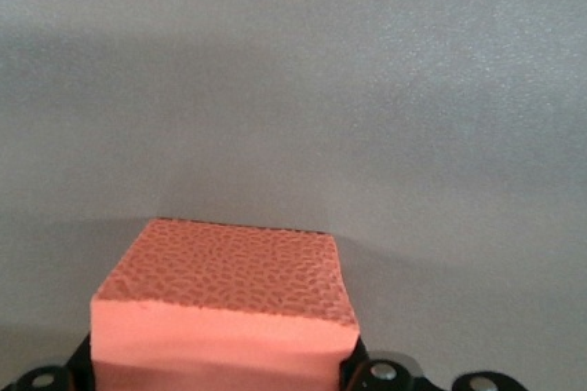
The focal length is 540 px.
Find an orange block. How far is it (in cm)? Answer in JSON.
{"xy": [223, 325], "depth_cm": 11.3}
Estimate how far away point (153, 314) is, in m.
0.113
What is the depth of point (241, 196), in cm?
17.4
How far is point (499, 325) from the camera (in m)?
0.180
